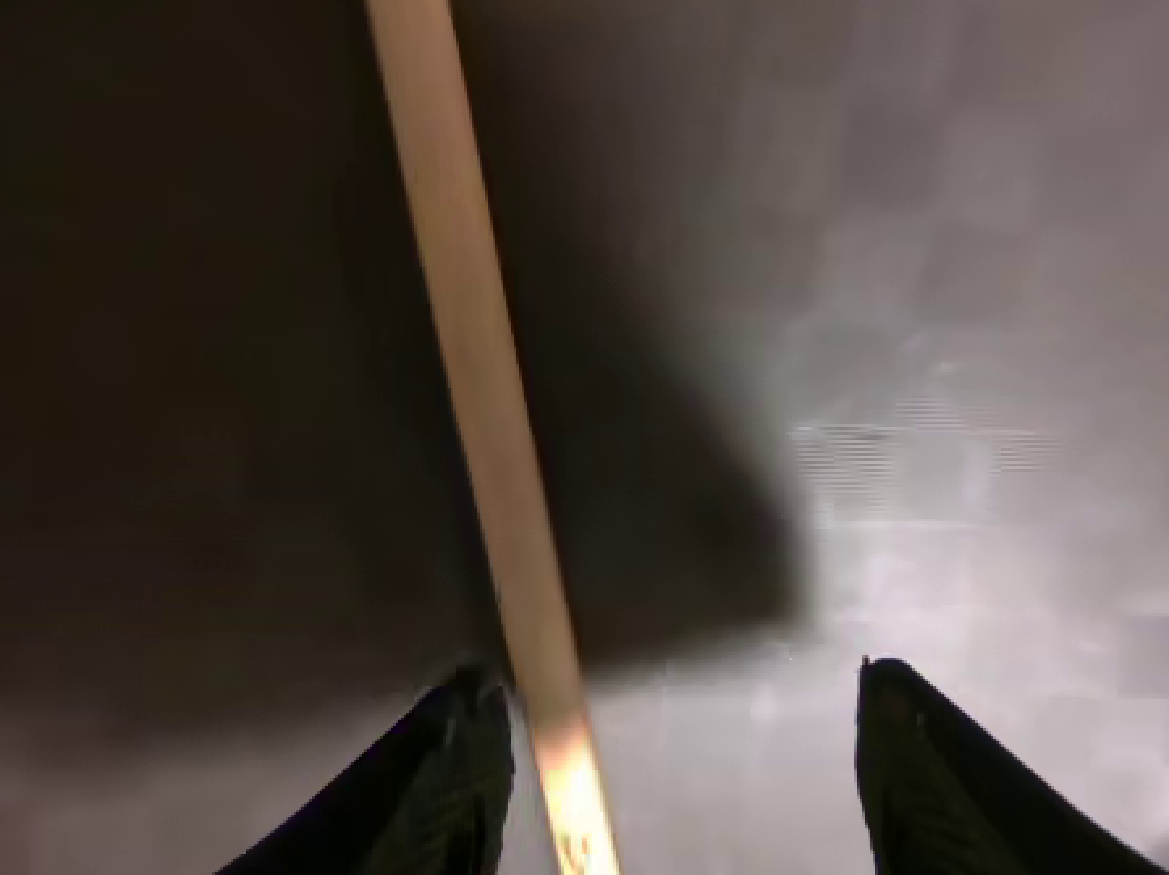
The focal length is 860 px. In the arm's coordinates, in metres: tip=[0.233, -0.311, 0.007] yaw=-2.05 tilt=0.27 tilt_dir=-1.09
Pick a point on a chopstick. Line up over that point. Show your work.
Chopstick: pixel (470, 381)
Going straight down, the gripper lands at: (648, 644)
Error right in the image ≈ -0.021 m
Error up in the image ≈ 0.035 m
Image right, in the arm's axes = (cos(yaw), sin(yaw)) = (cos(-2.05), sin(-2.05)) = (-0.461, -0.887)
Image up, in the arm's axes = (-sin(yaw), cos(yaw)) = (0.887, -0.461)
Move = error right × image right + error up × image up = -0.021 × (-0.461, -0.887) + 0.035 × (0.887, -0.461) = (0.041, 0.002) m
Goal = tip + move = (0.233, -0.311) + (0.041, 0.002) = (0.274, -0.309) m
Length of the move = √(0.041² + 0.002²) = 0.041 m
Already lined up (within 0.02 m)? 0.041 ≥ 0.02, so no
